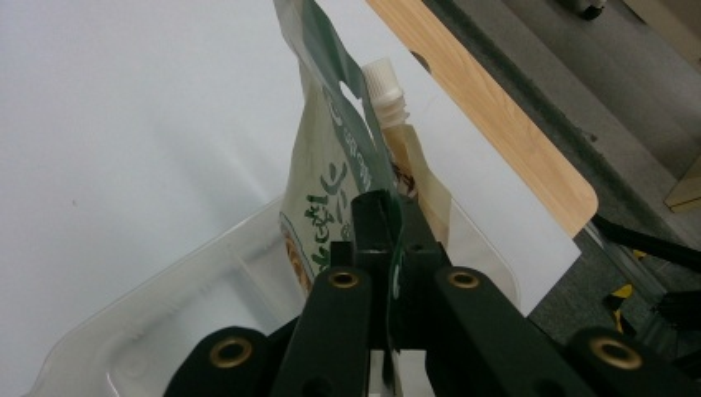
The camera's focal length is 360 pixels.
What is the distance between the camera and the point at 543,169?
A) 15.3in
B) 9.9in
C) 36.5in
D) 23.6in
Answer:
A) 15.3in
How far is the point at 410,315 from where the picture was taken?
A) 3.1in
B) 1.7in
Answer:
A) 3.1in
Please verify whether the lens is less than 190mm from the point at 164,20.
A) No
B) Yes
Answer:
A) No
